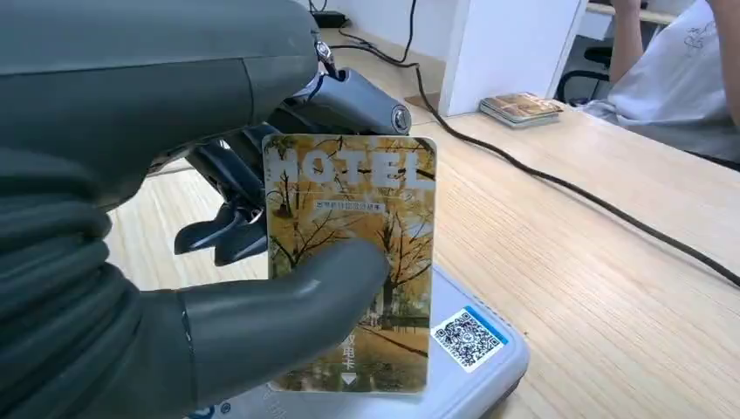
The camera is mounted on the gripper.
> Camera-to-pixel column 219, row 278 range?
0.212 m
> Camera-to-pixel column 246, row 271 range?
0.216 m
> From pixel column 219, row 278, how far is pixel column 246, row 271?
0.015 m
